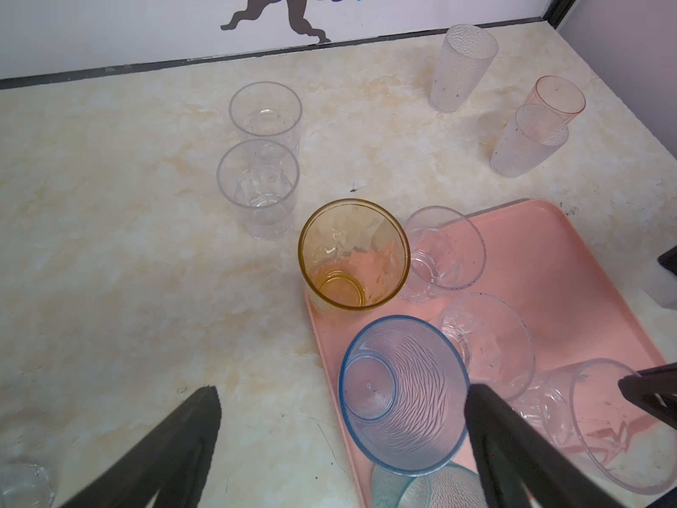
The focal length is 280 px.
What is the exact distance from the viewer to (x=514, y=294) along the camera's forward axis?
35.9 cm

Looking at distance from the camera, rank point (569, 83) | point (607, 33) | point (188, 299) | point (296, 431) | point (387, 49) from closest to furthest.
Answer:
point (296, 431), point (188, 299), point (569, 83), point (387, 49), point (607, 33)

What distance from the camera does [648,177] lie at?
0.46 metres

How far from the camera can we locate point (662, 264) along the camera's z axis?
182mm

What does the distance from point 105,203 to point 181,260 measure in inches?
5.05

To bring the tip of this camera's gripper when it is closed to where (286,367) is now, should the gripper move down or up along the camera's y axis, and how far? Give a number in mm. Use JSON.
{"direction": "down", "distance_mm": 65}

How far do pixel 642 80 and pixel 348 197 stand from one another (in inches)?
25.88

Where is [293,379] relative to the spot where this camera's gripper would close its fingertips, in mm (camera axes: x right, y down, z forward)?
(-47, 76, 208)

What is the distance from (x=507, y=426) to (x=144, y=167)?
18.16 inches

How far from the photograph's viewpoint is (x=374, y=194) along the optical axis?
400mm

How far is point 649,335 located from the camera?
357mm

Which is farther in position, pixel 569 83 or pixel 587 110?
pixel 587 110

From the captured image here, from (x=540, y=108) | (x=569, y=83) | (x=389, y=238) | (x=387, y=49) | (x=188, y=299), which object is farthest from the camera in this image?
(x=387, y=49)

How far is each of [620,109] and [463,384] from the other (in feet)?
2.14

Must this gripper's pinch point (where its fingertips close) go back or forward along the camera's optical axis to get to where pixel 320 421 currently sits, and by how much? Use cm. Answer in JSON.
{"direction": "forward", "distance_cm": 19.6}

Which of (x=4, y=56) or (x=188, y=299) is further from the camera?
(x=4, y=56)

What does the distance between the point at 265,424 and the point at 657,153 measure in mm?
728

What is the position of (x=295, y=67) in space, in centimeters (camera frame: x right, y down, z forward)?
(-7.4, -30.6, 48.4)

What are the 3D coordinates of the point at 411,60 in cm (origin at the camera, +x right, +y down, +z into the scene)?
(13.7, -34.0, 51.9)

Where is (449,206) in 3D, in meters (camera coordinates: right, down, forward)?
(0.159, -0.064, 0.404)

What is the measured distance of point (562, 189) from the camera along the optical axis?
43.3cm

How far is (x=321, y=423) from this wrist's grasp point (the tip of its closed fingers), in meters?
0.23

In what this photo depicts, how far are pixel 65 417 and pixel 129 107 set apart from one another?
381mm

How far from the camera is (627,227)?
1.363ft

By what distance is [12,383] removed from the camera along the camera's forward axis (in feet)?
0.92

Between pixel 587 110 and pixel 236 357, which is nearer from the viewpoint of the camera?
pixel 236 357

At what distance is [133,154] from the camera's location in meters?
0.39
